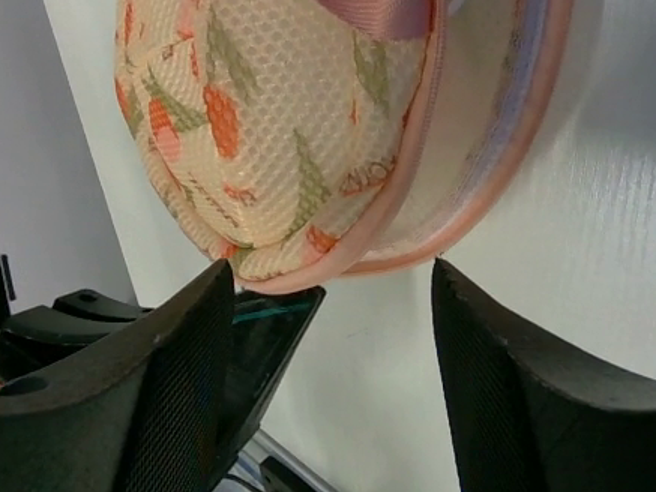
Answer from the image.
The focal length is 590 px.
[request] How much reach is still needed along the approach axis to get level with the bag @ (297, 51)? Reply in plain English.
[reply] Around 3.4 centimeters to go.
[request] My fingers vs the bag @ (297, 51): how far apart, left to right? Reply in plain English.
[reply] It's 0.7 centimeters left.
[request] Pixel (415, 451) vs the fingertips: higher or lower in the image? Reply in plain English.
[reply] In the image, pixel (415, 451) appears lower than the fingertips.
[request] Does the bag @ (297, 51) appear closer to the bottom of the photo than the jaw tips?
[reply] No.
